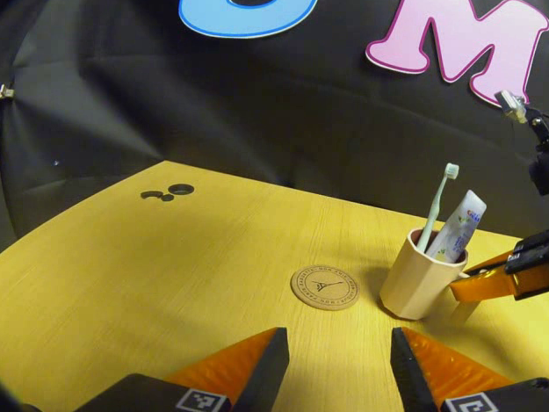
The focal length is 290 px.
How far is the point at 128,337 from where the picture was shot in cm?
22.8

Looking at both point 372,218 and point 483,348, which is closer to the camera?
point 483,348

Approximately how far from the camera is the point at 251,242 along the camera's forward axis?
1.372 feet

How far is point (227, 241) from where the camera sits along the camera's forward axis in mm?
415

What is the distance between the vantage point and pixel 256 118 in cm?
53.9

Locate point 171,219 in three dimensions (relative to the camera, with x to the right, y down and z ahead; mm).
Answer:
(-173, 24, 447)

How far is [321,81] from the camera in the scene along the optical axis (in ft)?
1.529

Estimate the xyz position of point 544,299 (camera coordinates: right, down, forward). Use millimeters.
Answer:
(457, 196, 294)

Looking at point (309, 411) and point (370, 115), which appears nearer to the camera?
point (309, 411)

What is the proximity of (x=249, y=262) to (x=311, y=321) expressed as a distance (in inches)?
5.12

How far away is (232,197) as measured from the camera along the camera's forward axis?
0.540m

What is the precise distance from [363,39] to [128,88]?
1.678ft

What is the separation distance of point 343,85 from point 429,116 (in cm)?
17.9

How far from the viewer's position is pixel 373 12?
362 mm

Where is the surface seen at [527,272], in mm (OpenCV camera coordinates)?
(219, 70, 167)

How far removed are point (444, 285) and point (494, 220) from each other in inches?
17.34

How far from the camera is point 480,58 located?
347mm

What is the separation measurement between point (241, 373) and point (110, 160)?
67.7cm

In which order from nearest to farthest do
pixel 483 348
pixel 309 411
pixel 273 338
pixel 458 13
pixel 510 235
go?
pixel 273 338 → pixel 309 411 → pixel 483 348 → pixel 458 13 → pixel 510 235

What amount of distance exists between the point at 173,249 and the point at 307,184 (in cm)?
33.0

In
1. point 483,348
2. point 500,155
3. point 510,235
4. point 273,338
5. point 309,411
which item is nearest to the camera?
point 273,338

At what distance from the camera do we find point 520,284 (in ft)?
0.569

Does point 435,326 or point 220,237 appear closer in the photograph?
point 435,326
